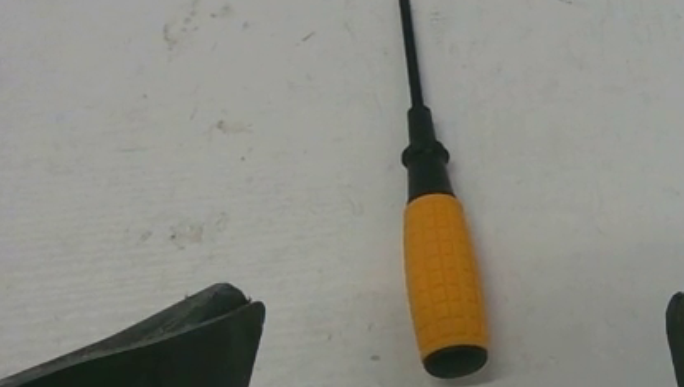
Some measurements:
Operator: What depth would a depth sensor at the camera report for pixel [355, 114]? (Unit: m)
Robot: Pixel [355, 114] sits about 0.266 m away.
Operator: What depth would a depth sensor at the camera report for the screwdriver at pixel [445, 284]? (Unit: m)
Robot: The screwdriver at pixel [445, 284] sits about 0.204 m away.
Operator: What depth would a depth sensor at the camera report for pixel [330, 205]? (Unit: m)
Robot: Pixel [330, 205] sits about 0.247 m away.
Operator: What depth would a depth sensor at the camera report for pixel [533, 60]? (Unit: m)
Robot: Pixel [533, 60] sits about 0.271 m away.
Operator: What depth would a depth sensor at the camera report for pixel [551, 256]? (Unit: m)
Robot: Pixel [551, 256] sits about 0.227 m away.
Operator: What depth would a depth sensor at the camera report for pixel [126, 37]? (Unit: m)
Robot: Pixel [126, 37] sits about 0.296 m away.
